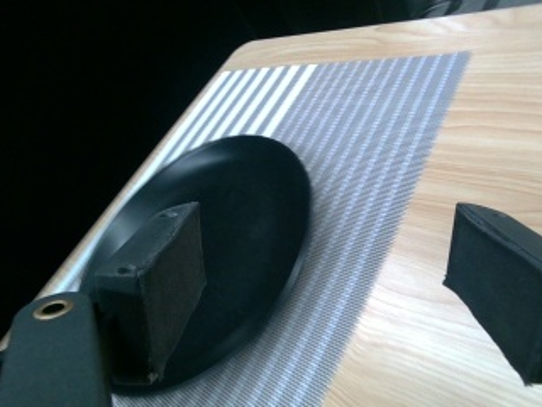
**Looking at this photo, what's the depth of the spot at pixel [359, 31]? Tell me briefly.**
Maybe 38 centimetres.

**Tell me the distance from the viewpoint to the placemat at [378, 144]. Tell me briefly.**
Roughly 27 centimetres from the viewpoint.

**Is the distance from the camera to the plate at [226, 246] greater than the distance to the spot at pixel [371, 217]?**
yes

